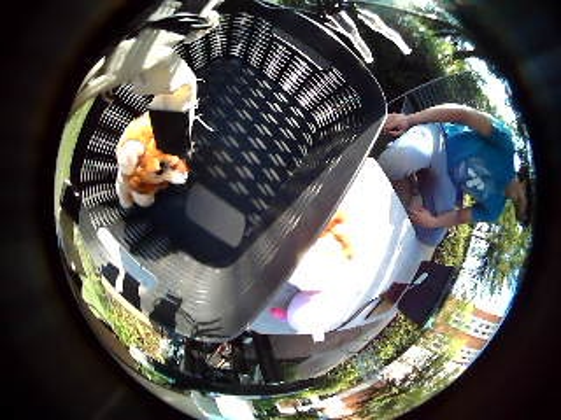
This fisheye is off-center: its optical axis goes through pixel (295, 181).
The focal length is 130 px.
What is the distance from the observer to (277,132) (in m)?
0.213

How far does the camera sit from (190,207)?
0.174 m

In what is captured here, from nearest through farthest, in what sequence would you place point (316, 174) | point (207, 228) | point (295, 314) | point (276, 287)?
point (276, 287), point (316, 174), point (207, 228), point (295, 314)

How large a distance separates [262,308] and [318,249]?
13.4 cm

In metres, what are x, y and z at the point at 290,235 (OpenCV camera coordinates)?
(-0.002, 0.039, 0.121)

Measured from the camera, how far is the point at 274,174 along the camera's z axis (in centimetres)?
21.9

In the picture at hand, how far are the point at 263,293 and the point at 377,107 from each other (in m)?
0.243

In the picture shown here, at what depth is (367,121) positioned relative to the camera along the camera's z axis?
0.476ft

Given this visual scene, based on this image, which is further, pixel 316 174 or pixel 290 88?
pixel 290 88

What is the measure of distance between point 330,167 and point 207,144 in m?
0.184

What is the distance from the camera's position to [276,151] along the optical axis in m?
0.216

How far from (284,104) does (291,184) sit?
150 millimetres

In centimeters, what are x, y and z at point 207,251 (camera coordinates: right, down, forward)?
(-14.0, 9.4, 18.4)

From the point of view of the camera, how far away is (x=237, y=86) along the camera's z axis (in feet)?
0.578

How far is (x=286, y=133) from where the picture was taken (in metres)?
0.218

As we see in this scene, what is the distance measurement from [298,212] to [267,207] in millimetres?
94

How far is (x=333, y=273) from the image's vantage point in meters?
0.209

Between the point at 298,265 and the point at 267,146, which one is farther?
the point at 267,146

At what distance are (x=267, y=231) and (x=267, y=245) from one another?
0.078ft

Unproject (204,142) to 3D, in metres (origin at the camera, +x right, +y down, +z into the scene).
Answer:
(-0.138, -0.081, 0.173)

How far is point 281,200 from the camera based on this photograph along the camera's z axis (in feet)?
0.621

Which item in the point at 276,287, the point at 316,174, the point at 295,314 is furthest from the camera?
the point at 295,314

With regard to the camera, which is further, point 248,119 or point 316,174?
point 248,119
